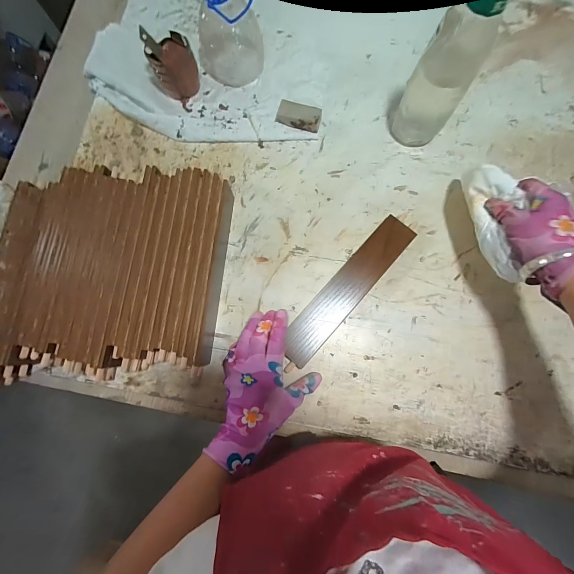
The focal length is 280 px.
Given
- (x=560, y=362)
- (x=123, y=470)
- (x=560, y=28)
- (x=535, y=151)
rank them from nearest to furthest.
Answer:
(x=560, y=362) → (x=535, y=151) → (x=560, y=28) → (x=123, y=470)

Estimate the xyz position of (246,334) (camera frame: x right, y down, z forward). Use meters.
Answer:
(-0.055, 0.063, 0.378)

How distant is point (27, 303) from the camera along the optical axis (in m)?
0.378

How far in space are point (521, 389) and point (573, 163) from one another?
14.56 inches

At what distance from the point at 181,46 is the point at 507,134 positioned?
53.9 cm

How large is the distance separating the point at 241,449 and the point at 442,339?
11.92 inches

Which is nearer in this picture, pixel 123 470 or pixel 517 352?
pixel 517 352

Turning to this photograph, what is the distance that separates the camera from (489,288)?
0.413 meters

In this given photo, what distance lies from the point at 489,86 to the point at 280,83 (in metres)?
0.355

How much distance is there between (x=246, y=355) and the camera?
35.9 centimetres

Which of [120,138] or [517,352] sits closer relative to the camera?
[517,352]

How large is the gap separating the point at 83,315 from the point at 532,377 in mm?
609

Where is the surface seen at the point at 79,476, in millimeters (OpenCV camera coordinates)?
(-1003, 915, 1367)

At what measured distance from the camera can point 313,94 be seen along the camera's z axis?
0.484m

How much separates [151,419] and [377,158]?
1.455 m

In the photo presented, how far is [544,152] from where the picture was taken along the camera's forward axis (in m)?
0.454

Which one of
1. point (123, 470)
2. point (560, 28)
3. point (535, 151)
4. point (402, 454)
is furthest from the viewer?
point (123, 470)

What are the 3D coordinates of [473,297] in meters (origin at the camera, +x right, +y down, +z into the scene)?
(0.270, 0.016, 0.410)

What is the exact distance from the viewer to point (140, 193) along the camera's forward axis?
400 millimetres

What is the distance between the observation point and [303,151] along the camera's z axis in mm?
465

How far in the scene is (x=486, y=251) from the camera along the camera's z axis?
35.9 cm

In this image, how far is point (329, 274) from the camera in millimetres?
420

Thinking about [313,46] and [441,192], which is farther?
[313,46]
